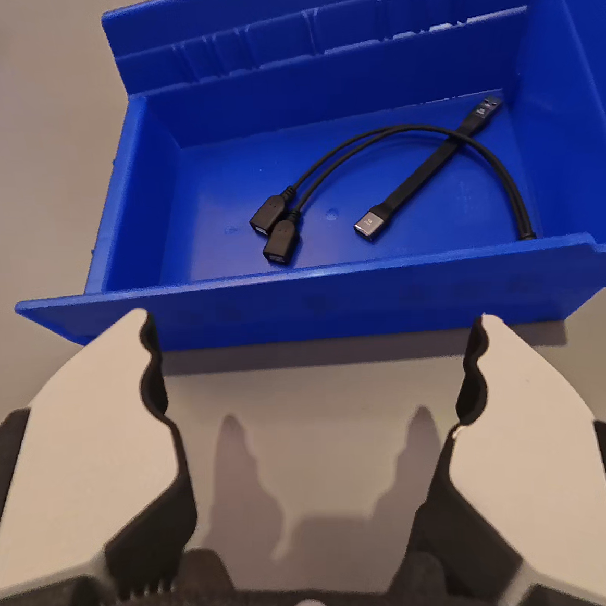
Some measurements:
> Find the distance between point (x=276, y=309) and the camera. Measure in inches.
Roughly 8.1 inches
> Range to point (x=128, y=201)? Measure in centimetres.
Roughly 29.8 centimetres
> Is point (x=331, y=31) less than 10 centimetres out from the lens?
No
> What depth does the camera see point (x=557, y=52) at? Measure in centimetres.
Roughly 23.9 centimetres
